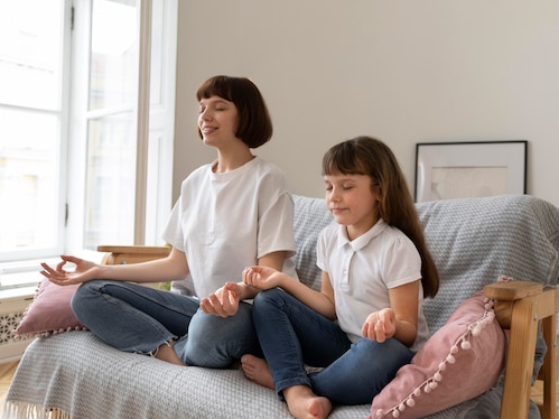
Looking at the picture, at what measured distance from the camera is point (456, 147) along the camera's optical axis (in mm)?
3422

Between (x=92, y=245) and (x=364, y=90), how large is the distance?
1.82m

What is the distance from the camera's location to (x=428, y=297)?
1478 millimetres

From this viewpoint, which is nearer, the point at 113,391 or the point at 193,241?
the point at 113,391

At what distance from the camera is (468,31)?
343 centimetres

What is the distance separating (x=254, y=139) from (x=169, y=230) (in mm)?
391

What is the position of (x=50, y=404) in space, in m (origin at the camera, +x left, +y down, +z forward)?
(0.59, 0.50, 1.56)

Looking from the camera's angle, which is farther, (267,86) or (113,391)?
(267,86)

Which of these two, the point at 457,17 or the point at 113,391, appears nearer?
the point at 113,391

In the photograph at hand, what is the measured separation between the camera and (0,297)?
8.48 ft

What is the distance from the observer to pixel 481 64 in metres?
3.40

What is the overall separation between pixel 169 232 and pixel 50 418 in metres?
0.61

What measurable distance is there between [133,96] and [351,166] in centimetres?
175

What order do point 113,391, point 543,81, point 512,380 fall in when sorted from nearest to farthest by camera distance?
point 512,380 → point 113,391 → point 543,81

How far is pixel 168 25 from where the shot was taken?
3396 millimetres

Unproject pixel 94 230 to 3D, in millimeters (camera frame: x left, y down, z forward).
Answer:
(992, 112, 3259)

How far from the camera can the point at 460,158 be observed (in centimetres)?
340

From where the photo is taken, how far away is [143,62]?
283 centimetres

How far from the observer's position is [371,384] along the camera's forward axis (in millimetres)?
1189

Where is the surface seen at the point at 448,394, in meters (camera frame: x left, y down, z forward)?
(-0.31, 0.34, 1.09)

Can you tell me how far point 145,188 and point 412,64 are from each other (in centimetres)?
176

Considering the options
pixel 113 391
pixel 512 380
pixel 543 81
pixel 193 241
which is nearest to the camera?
pixel 512 380

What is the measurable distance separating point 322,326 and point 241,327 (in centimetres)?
19
